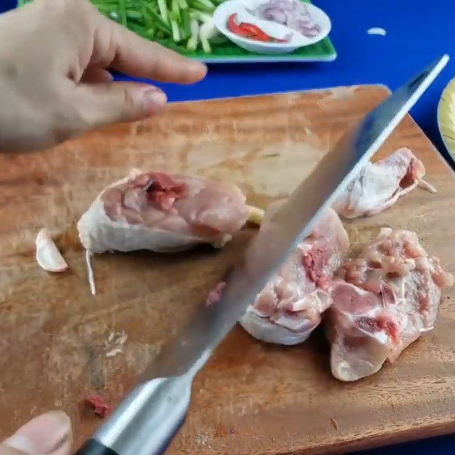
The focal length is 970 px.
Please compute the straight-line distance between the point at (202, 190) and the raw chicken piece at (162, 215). It comes to 3 cm.
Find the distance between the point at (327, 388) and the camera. Around 53 cm.
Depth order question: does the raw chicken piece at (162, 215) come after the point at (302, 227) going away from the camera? Yes.
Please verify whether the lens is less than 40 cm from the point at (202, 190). No.
